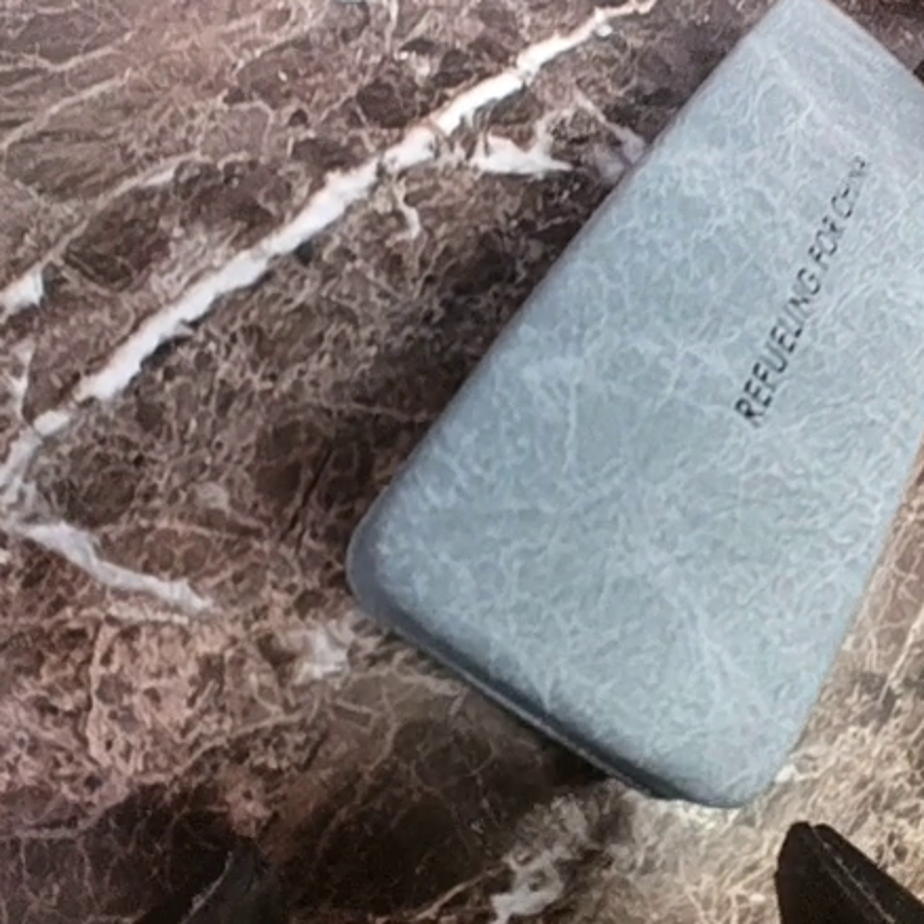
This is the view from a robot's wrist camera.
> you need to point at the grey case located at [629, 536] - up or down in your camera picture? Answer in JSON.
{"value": "up"}
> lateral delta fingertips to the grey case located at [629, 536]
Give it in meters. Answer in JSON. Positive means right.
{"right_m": 0.012}
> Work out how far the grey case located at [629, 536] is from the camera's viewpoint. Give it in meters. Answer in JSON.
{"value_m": 0.089}
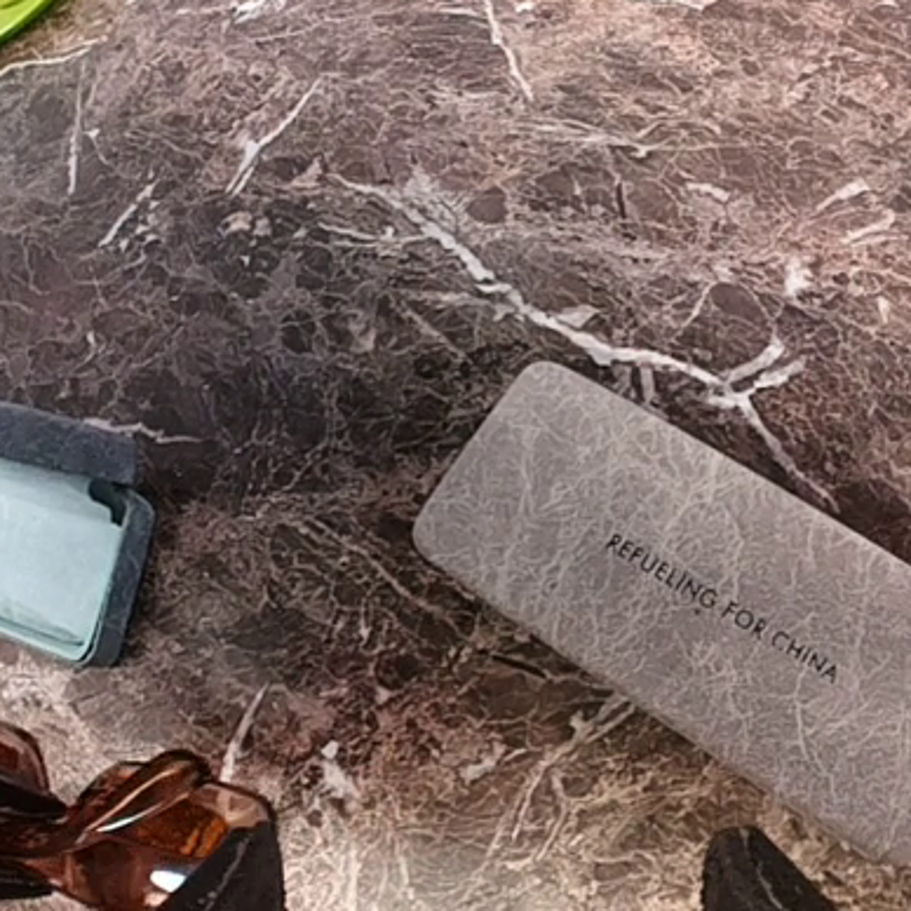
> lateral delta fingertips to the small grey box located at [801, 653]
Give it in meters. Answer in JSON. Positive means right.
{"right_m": 0.074}
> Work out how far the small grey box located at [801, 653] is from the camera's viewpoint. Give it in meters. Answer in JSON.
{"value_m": 0.180}
